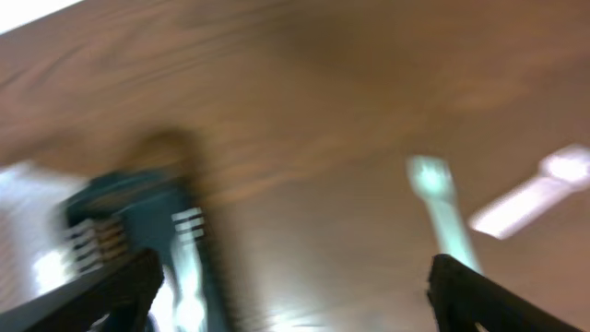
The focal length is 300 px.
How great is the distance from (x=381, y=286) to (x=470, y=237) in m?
0.124

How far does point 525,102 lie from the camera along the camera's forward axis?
1.220ft

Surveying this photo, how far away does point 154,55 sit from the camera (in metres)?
0.413

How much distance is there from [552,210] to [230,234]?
1.295 ft

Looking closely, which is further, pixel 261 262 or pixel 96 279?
pixel 261 262

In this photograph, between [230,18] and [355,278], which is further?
[230,18]

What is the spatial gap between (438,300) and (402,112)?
32.6 cm

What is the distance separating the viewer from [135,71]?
0.412 metres

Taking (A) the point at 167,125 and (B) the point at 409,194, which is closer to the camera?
(B) the point at 409,194

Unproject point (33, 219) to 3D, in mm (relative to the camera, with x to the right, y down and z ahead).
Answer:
(-349, 73, 399)

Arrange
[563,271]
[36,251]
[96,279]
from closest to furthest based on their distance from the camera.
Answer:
1. [96,279]
2. [563,271]
3. [36,251]

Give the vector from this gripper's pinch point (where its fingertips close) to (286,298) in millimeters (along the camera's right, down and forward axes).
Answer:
(-7, 130, 274)

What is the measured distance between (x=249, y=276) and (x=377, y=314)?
16.3cm

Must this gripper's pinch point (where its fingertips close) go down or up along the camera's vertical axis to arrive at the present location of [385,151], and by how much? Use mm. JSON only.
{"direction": "up", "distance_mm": 51}

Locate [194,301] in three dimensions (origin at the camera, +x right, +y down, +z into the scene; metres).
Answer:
(-0.122, 0.171, 0.373)

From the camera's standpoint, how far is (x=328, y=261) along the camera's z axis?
1.213 feet

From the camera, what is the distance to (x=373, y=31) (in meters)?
0.395

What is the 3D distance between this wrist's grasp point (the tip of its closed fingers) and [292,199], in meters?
0.285

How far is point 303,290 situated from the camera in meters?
0.368

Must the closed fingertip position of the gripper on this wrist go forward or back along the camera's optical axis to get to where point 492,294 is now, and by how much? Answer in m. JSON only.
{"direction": "back", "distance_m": 0.028}

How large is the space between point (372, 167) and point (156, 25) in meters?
0.356

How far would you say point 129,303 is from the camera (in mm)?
82

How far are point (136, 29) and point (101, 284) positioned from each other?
0.445 metres

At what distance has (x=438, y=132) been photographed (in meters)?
0.376

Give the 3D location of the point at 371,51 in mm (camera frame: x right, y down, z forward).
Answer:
(104, -149, 392)

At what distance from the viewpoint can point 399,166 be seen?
1.230 ft

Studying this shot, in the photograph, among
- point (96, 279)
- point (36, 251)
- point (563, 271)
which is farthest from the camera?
point (36, 251)
